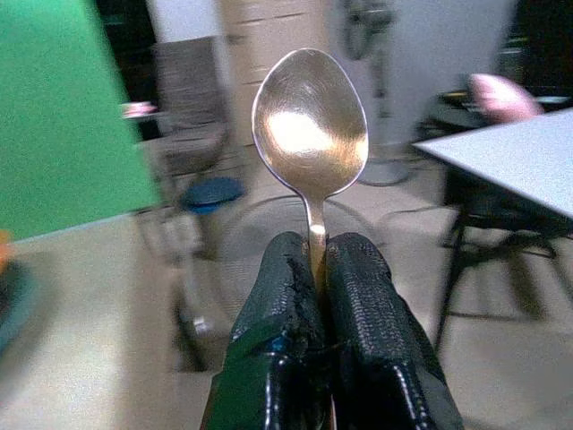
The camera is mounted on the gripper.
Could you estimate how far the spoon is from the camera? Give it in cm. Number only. 12.1
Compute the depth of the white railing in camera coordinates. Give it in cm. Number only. can't see any white railing
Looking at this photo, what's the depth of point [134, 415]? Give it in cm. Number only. 30.7
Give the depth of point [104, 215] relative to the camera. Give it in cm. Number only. 50.1
